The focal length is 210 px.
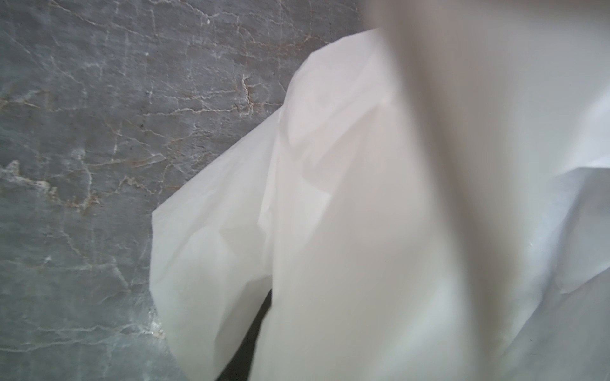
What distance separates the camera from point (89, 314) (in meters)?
0.099

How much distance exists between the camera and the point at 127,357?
0.102 meters

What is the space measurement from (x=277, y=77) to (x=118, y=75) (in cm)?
8.1

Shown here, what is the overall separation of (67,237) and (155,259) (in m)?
0.039

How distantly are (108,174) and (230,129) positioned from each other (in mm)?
62

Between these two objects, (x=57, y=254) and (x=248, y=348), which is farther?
(x=57, y=254)

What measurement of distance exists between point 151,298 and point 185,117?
0.088 metres

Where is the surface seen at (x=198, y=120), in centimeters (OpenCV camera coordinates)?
(-5.8, -3.1, 11.6)

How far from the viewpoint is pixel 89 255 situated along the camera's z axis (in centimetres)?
10.1

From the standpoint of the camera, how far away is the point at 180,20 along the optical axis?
117 mm

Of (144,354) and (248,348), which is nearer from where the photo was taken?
(248,348)

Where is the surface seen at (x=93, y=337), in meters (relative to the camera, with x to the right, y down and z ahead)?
(-0.098, 0.068, 0.099)

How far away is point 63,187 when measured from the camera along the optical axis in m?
0.100

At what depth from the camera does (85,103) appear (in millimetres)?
104

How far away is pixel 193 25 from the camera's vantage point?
11.8 centimetres

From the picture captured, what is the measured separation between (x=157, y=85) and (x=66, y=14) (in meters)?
0.051

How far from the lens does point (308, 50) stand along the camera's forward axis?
133mm

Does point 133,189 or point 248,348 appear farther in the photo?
point 133,189

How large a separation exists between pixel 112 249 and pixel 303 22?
0.515 ft

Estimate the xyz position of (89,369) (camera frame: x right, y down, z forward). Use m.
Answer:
(-0.099, 0.081, 0.098)

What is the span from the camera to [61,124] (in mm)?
102
